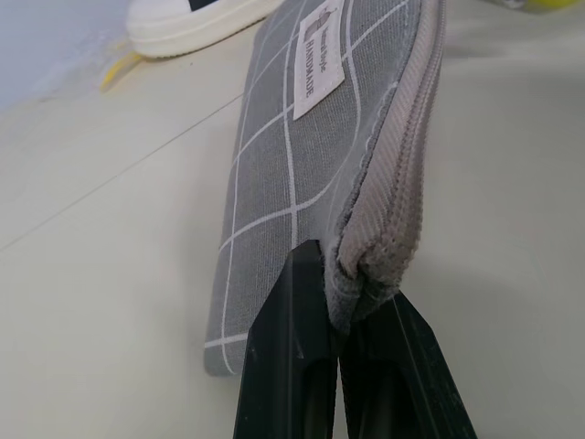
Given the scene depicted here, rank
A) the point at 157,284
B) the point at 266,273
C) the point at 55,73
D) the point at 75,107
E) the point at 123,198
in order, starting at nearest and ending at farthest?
the point at 266,273 → the point at 157,284 → the point at 123,198 → the point at 75,107 → the point at 55,73

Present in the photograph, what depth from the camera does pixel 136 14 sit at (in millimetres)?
405

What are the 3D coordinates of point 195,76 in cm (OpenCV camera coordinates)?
(-10.0, -14.8, 36.7)

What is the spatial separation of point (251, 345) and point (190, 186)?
0.617 ft

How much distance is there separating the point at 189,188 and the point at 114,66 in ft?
0.996

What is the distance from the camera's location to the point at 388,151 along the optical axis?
67mm

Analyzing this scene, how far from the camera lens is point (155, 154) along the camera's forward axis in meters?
0.282

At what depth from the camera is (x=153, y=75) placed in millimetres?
409

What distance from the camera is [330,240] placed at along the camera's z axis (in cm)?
6.7

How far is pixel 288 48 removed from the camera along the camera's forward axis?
6.29 inches

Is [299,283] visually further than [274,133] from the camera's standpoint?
No

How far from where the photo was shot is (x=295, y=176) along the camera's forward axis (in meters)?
0.119

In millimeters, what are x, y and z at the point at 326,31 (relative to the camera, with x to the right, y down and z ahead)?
(12, -71, 134)

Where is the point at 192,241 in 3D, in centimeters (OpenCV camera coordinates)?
(-5.5, 1.1, 19.8)

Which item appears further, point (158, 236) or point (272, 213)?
point (158, 236)

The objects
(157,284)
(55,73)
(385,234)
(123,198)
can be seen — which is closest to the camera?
(385,234)

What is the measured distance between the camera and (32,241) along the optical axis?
0.252 m

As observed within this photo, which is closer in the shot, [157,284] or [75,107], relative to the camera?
[157,284]

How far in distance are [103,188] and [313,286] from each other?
0.253m

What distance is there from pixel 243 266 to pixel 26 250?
20.5 cm

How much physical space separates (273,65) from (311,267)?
0.403ft

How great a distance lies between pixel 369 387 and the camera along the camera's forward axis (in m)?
0.062
